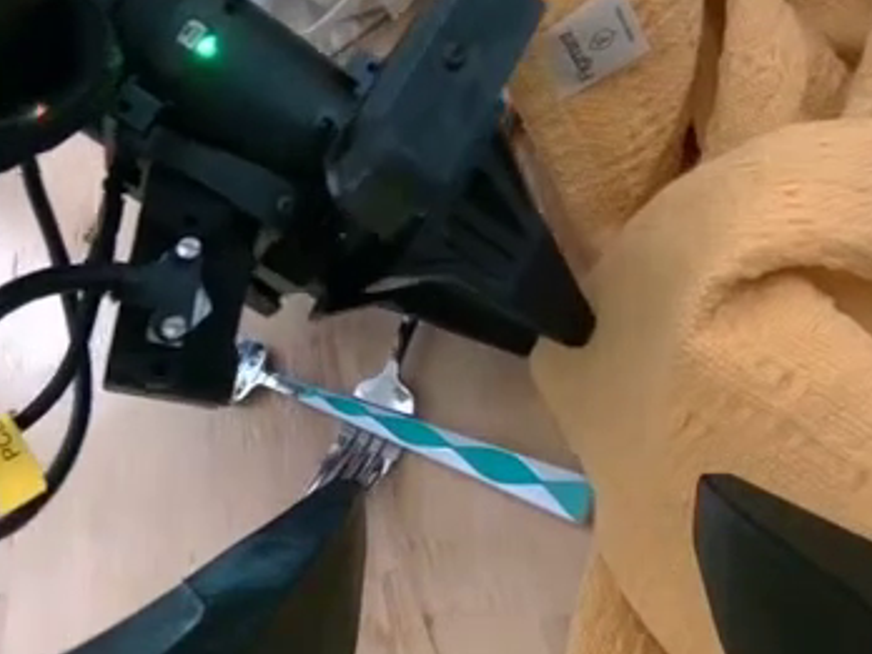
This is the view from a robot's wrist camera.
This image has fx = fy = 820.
Is the small white label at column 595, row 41 narrower than a width of 4 cm?
[A] No
[B] Yes
-> B
Would the small white label have to shift to the right or to the left to be centred horizontally in the shot?
[A] right
[B] left
-> B
